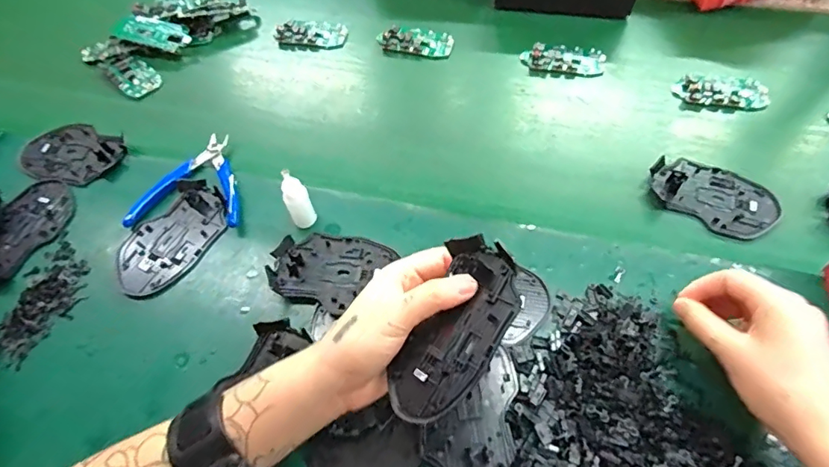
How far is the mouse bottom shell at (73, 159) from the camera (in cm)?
52.2
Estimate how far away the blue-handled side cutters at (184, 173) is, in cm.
49.0
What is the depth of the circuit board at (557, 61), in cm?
59.1
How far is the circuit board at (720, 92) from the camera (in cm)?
55.1
